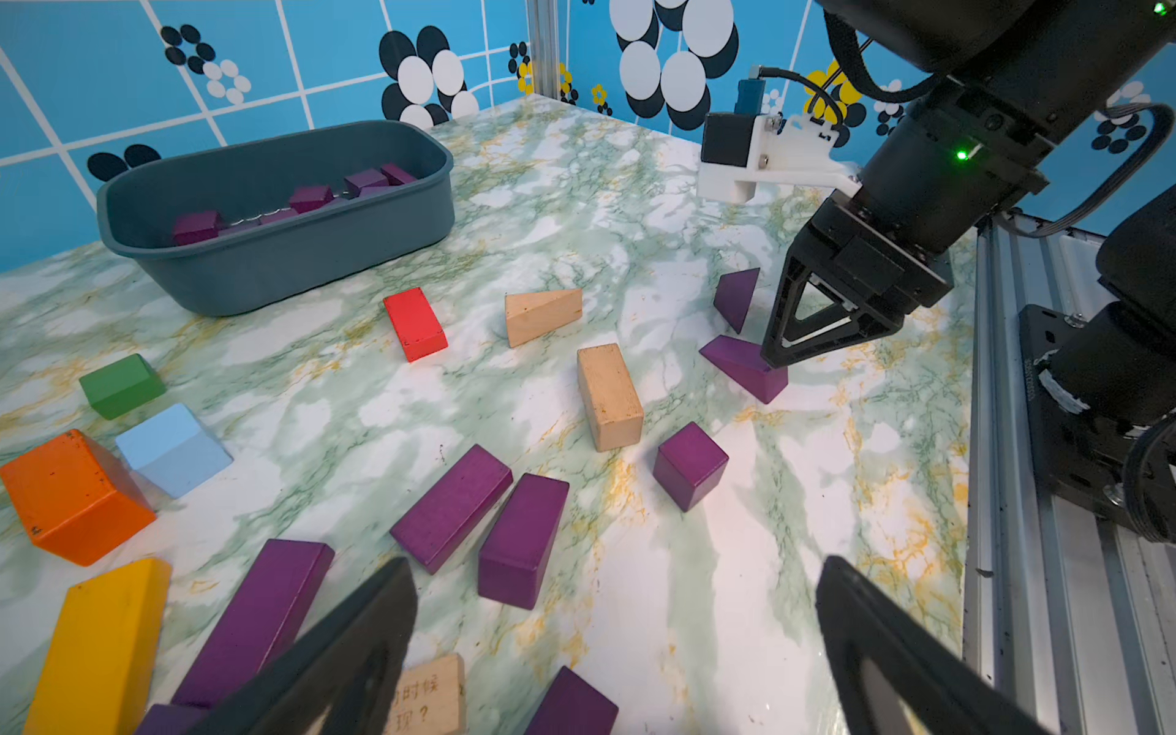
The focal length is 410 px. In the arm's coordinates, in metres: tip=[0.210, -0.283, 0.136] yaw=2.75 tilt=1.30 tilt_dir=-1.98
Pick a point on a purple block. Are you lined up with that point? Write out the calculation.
Purple block: at (571, 702)
Where the gripper would land if it went straight down: (595, 690)
Error right in the image ~ -0.010 m
Error up in the image ~ -0.004 m
Image right, in the arm's axes = (cos(yaw), sin(yaw)) = (cos(2.75), sin(2.75)) = (-0.924, 0.382)
Image up, in the arm's axes = (-sin(yaw), cos(yaw)) = (-0.382, -0.924)
Move = error right * image right + error up * image up = -0.010 * (-0.924, 0.382) + (-0.004) * (-0.382, -0.924) = (0.011, 0.000) m
New position = tip + move = (0.210, -0.283) + (0.011, 0.000) = (0.221, -0.283) m
Distance to move = sqrt(0.011**2 + 0.000**2) = 0.011 m
Lined up (within 0.02 m)? 0.011 < 0.02, so yes
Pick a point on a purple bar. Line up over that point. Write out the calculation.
Purple bar: at (523, 539)
Where the gripper would land if it went straight down: (595, 690)
Error right in the image ~ -0.037 m
Error up in the image ~ 0.053 m
Image right, in the arm's axes = (cos(yaw), sin(yaw)) = (cos(2.75), sin(2.75)) = (-0.924, 0.382)
Image up, in the arm's axes = (-sin(yaw), cos(yaw)) = (-0.382, -0.924)
Move = error right * image right + error up * image up = -0.037 * (-0.924, 0.382) + 0.053 * (-0.382, -0.924) = (0.014, -0.063) m
New position = tip + move = (0.210, -0.283) + (0.014, -0.063) = (0.224, -0.346) m
Distance to move = sqrt(0.014**2 + (-0.063)**2) = 0.065 m
Lined up before moving (within 0.02 m)? 0.065 >= 0.02, so no
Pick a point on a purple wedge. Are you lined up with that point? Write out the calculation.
Purple wedge: at (745, 371)
Where the gripper would land if it went straight down: (595, 690)
Error right in the image ~ 0.105 m
Error up in the image ~ 0.169 m
Image right, in the arm's axes = (cos(yaw), sin(yaw)) = (cos(2.75), sin(2.75)) = (-0.924, 0.382)
Image up, in the arm's axes = (-sin(yaw), cos(yaw)) = (-0.382, -0.924)
Move = error right * image right + error up * image up = 0.105 * (-0.924, 0.382) + 0.169 * (-0.382, -0.924) = (-0.162, -0.116) m
New position = tip + move = (0.210, -0.283) + (-0.162, -0.116) = (0.048, -0.399) m
Distance to move = sqrt((-0.162)**2 + (-0.116)**2) = 0.199 m
Lined up (within 0.02 m)? 0.199 >= 0.02, so no
